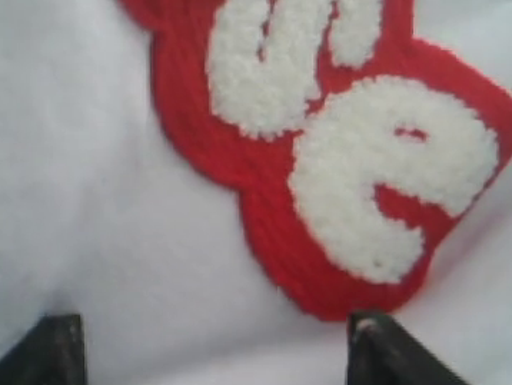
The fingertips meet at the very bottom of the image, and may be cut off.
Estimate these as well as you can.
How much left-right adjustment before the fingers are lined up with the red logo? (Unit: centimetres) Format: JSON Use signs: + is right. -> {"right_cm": 2.9}
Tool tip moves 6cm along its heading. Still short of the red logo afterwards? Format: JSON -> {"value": false}
